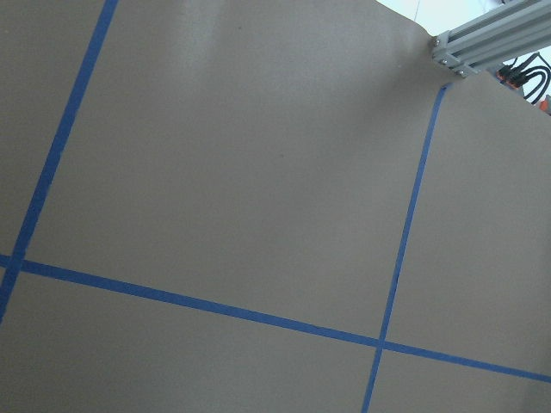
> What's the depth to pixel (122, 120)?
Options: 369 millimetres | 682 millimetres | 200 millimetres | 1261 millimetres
369 millimetres
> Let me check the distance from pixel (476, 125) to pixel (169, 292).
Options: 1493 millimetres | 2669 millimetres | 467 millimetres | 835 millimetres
467 millimetres
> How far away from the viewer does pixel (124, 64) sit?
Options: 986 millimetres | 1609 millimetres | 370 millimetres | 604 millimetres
370 millimetres
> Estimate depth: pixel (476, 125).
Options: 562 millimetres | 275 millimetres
562 millimetres
